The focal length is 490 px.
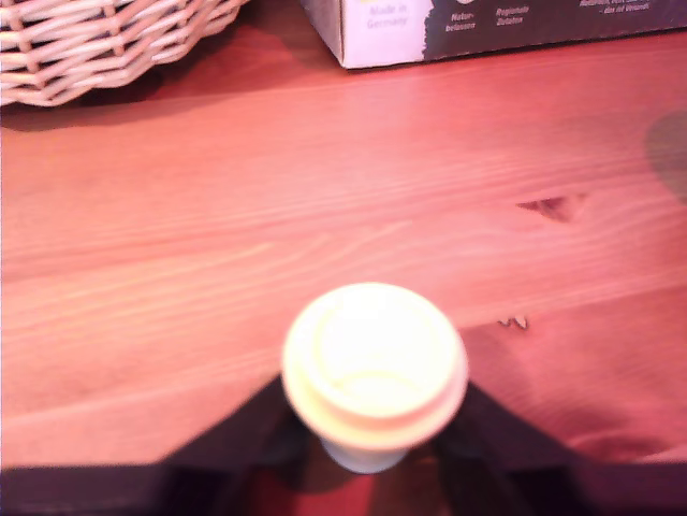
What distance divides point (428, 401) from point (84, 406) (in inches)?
3.87

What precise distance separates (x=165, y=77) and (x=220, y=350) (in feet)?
0.50

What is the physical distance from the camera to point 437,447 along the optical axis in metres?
0.12

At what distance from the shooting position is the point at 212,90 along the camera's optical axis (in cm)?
22.8

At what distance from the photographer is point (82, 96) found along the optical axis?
0.727ft

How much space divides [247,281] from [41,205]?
0.09 m

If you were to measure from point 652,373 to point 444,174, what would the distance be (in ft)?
0.33

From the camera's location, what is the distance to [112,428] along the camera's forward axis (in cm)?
12.9

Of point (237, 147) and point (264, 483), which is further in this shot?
point (237, 147)

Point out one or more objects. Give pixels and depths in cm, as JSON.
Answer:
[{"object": "off-white coffee capsule", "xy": [375, 367], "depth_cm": 9.1}, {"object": "reddish-brown table", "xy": [323, 183], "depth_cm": 19.1}]

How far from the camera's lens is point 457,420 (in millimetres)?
97

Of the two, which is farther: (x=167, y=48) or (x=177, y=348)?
(x=167, y=48)

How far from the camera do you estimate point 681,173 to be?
0.658 feet

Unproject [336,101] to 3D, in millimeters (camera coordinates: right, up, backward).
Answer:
(-3, 72, -226)

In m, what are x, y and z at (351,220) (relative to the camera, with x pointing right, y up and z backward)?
(0.003, 0.014, -0.179)

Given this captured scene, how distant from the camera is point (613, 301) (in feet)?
0.52

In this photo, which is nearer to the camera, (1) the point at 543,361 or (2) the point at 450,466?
(2) the point at 450,466

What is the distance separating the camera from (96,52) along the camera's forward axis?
0.19 m
